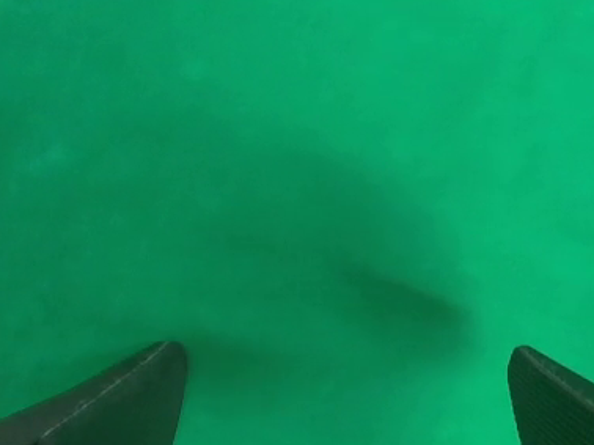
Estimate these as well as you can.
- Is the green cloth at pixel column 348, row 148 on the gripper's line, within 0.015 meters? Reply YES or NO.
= NO
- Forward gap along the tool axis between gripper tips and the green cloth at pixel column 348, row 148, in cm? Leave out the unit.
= 3.7
